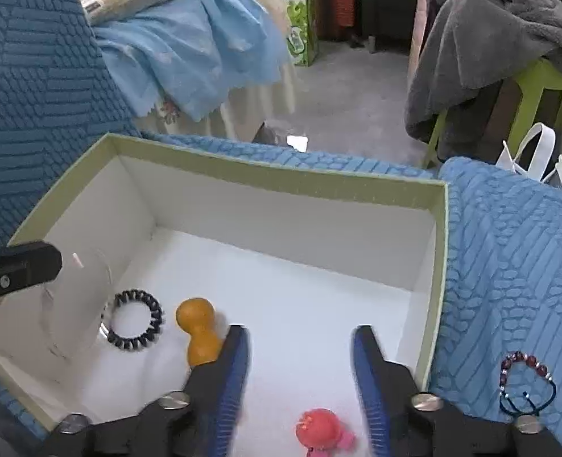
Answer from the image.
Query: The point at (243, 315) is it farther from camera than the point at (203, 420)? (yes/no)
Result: Yes.
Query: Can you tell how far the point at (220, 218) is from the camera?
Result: About 0.257 metres.
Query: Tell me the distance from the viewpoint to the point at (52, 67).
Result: About 0.269 metres.
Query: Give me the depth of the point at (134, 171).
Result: About 0.254 metres.
